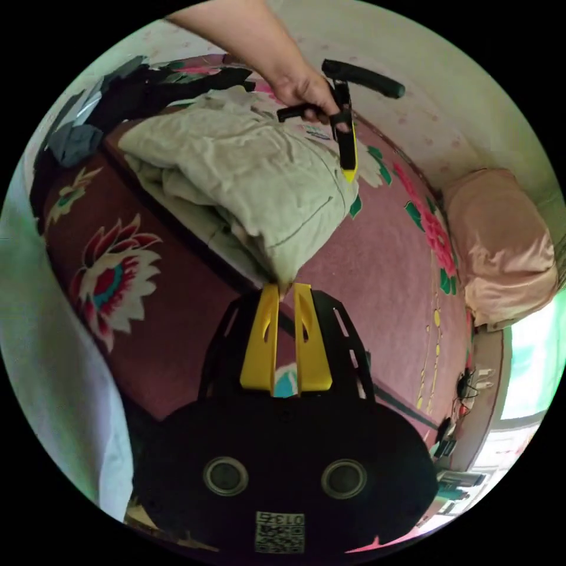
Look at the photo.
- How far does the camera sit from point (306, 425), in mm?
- 42 mm.
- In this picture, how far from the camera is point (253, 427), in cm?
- 4.1 cm.
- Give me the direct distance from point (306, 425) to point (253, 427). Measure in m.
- 0.017 m.
